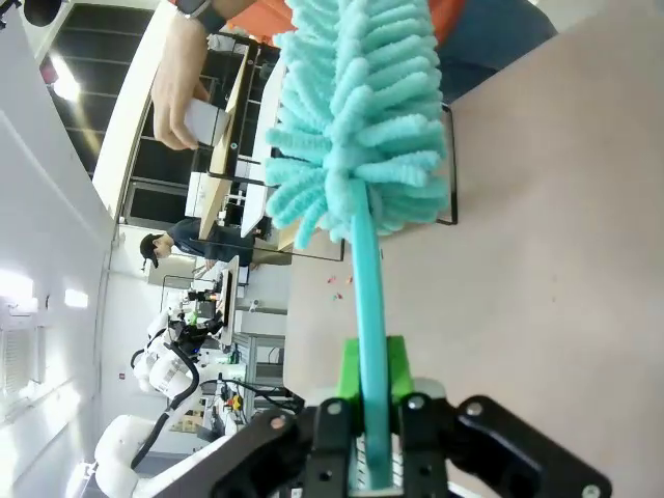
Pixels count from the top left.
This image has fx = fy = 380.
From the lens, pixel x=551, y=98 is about 37.4 cm away.
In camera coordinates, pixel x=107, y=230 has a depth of 507.8 cm.
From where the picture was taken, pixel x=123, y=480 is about 74.7 cm away.
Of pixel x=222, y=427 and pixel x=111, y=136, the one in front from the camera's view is pixel x=222, y=427.
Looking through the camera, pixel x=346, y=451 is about 8.7 cm away.
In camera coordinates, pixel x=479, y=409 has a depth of 9.5 cm.
